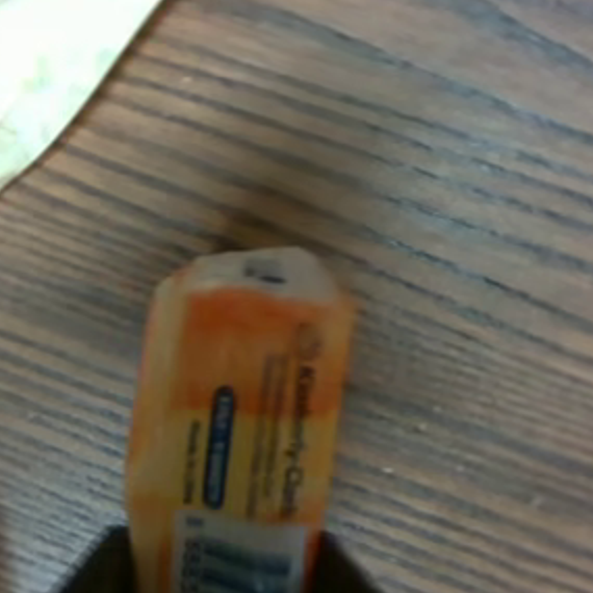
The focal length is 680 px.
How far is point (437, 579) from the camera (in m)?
0.132
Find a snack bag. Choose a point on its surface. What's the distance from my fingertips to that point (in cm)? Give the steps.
Where the fingertips would meet: pixel (226, 563), depth: about 9.5 cm
Snack bag: pixel (229, 454), depth: about 7.5 cm
Forward = object depth - fingertip depth = 7.5 - 9.5 = -2.0 cm
Right of the fingertips: about 0.0 cm
Down from the fingertips: about -1.9 cm
Straight-line distance = sqrt(forward^2 + right^2 + down^2) = sqrt((-2.0)^2 + 0.0^2 + (-1.9)^2) = 2.8 cm
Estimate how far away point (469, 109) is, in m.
0.120
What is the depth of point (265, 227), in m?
0.127
